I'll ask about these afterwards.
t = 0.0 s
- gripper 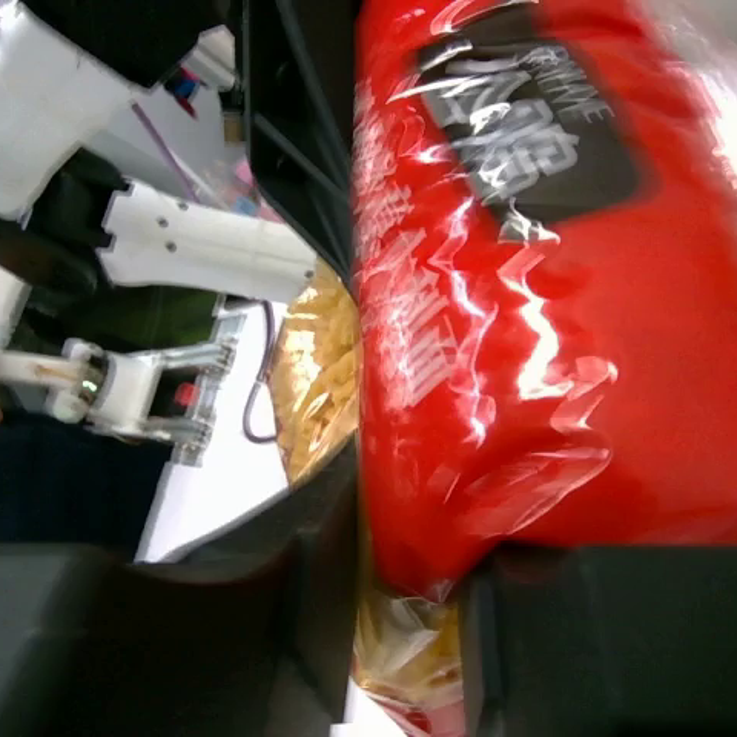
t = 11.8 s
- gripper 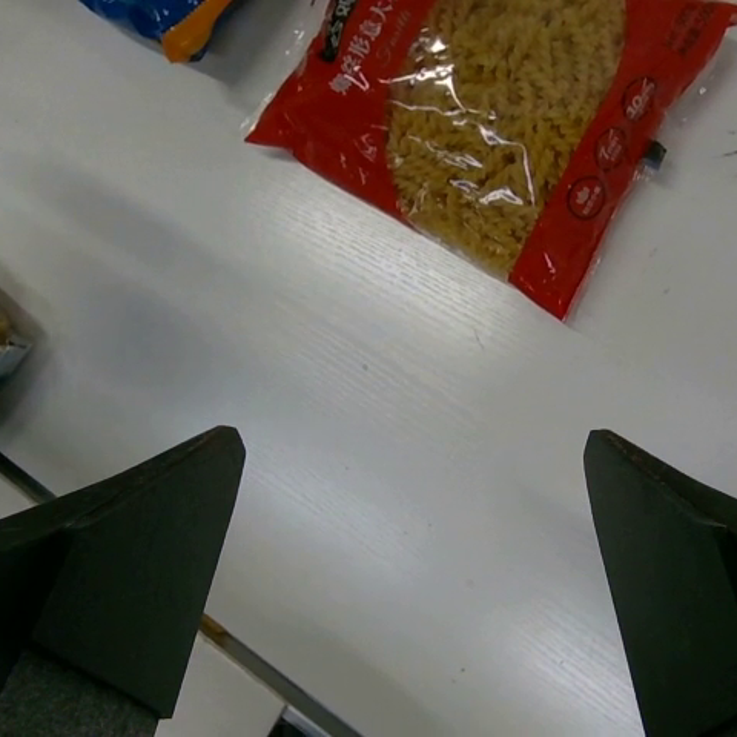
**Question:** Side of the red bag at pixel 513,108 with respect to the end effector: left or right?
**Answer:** Right.

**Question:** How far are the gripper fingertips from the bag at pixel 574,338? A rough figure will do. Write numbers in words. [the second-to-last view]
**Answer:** Eight centimetres.

